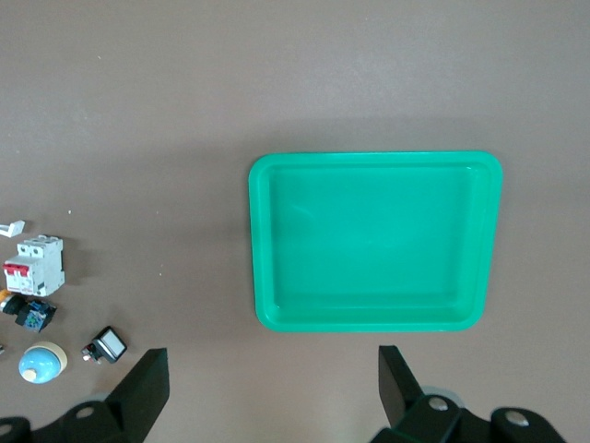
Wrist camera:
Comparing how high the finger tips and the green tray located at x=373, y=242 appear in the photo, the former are lower.
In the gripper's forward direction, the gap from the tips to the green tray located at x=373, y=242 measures 0.35m.
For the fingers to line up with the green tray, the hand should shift 0.13m to the right.
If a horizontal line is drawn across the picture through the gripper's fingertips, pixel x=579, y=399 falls below it.
